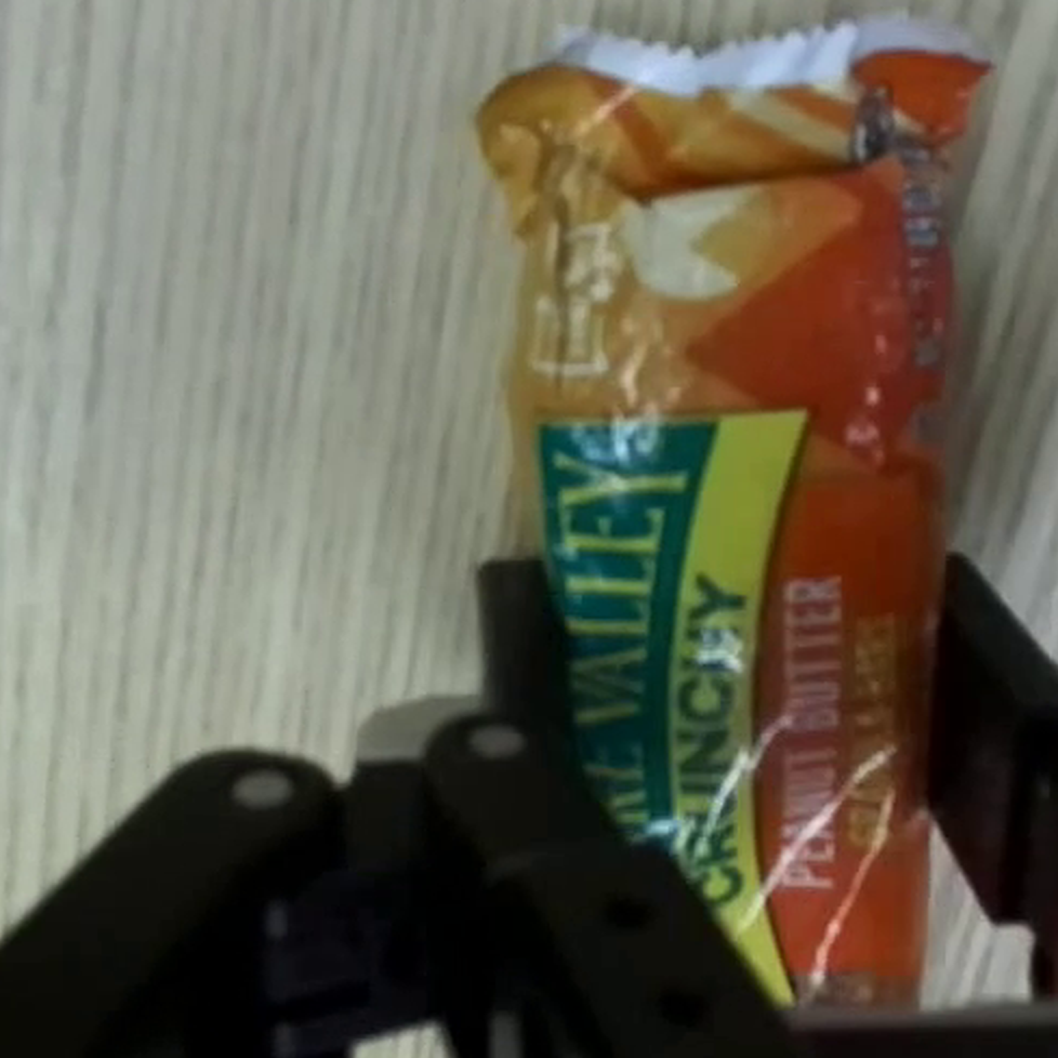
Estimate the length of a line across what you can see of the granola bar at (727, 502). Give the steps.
True size ≈ 4.0 cm
Edges: (520, 487), (941, 519)
Size in pixels = √((941 − 520)² + (519 − 487)²) = 422 px
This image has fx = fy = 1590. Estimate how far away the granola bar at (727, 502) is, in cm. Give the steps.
Depth = focal length × true size ÷ size in pixels = 1590 × 4.0 ÷ 422 = 15.1 cm
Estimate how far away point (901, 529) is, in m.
0.15
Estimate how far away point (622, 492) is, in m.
0.15
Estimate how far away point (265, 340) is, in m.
0.17
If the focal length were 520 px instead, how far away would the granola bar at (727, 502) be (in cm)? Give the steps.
Depth = focal length × true size ÷ size in pixels = 520 × 4.0 ÷ 422 = 4.9 cm
